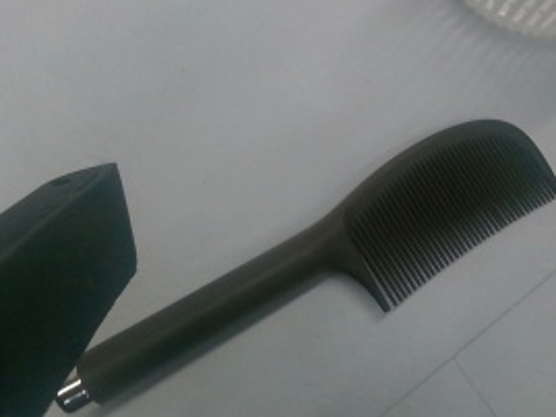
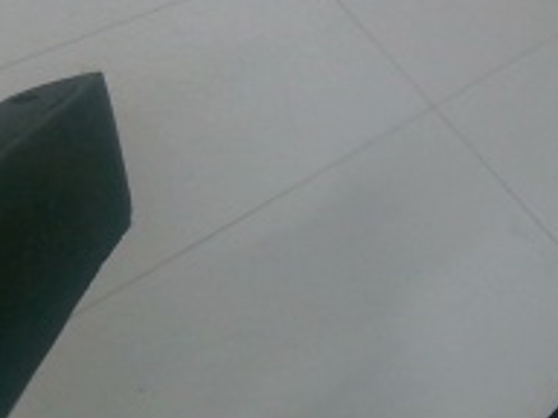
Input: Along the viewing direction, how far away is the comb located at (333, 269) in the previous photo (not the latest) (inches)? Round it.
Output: The camera is 7 inches from the comb located at (333, 269) in the previous photo (not the latest).
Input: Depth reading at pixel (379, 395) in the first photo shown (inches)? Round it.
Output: Close to 7 inches.
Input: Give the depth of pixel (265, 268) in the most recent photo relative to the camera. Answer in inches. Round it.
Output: Roughly 8 inches from the viewpoint.
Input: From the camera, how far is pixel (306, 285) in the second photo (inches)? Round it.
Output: Estimated at 8 inches.
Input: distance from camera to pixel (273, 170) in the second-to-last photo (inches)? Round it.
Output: Maybe 8 inches.
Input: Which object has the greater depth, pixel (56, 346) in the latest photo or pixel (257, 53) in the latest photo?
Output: Pixel (257, 53) in the latest photo is farther.
